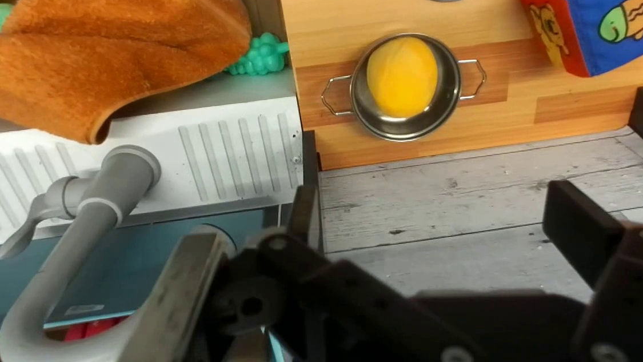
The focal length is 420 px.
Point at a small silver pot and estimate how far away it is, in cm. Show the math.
Pixel: (397, 129)
Opposite edges: (370, 46), (438, 127)
Size in the image = √((438 - 370)² + (127 - 46)²) = 106 px
Real size ≈ 9.2 cm
Distance = focal length · real size / size in the image = 420 · 9.2 / 106 = 36.5 cm
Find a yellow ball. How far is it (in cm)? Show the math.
Pixel: (402, 62)
Opposite edges: (402, 37), (402, 117)
Size in the image = 117 - 37 = 80 px
Real size ≈ 6.8 cm
Distance = focal length · real size / size in the image = 420 · 6.8 / 80 = 35.7 cm
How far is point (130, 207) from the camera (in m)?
0.361
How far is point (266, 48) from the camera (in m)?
0.429
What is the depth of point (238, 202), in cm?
41.7
